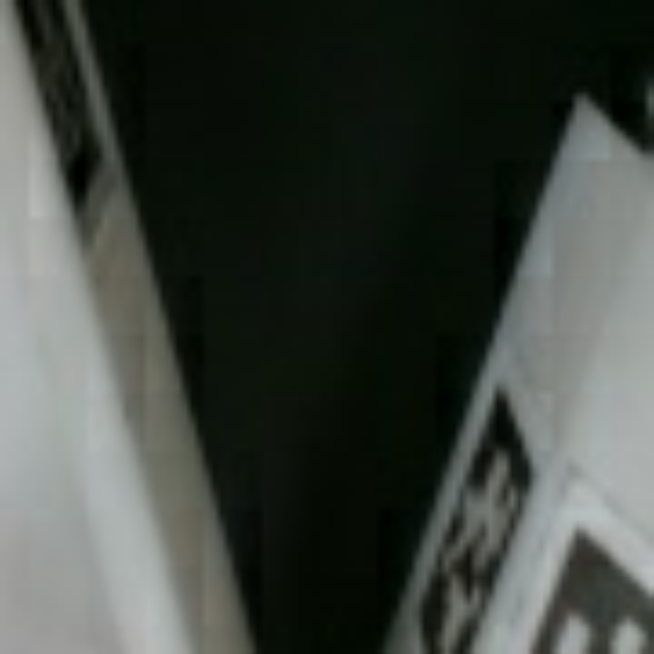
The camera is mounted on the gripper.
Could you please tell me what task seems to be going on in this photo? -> The task isn't clear from this close, blurry view, though the camera may be nearing the pale object with black markings.
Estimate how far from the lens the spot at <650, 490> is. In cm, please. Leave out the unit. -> 12.0
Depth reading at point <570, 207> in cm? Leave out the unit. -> 13.6
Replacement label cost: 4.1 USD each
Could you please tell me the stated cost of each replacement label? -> 4.1 USD
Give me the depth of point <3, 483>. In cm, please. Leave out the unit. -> 14.6
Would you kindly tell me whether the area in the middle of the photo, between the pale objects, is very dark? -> Yes, it's nearly black.
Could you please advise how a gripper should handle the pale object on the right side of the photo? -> Line the jaws up with its flat sides and close them gently so that it isn't crushed or scratched.
